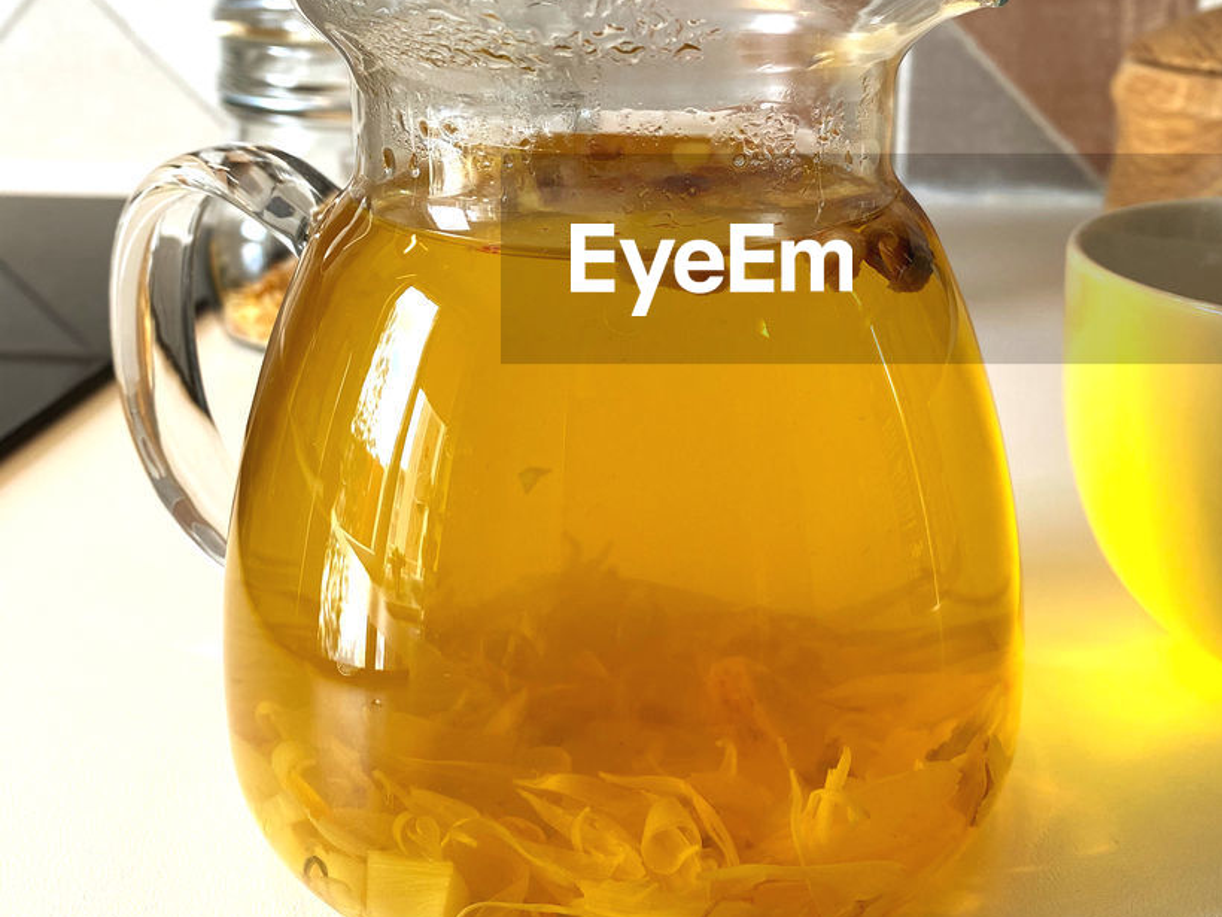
Not the length, the width: how wide is the glass pitcher handle at (170,313)? Answer in a sentence.
Answer:
The glass pitcher handle at (170,313) measures 34 mm across.
Estimate the distance between the camera and the glass jar with metal lid at (270,114). Answer in a sentence.
Answer:
The glass jar with metal lid at (270,114) sits 665 mm from the camera.
I want to know how far the glass pitcher at (604,448) is from the glass jar with metal lid at (270,114). Answer in a sentence.
Answer:
The direct distance between the glass pitcher at (604,448) and the glass jar with metal lid at (270,114) works out to 349 mm.
How far back from the lens is the glass pitcher handle at (170,313)? Answer in a sentence.
Answer:
The depth of the glass pitcher handle at (170,313) is 409 mm.
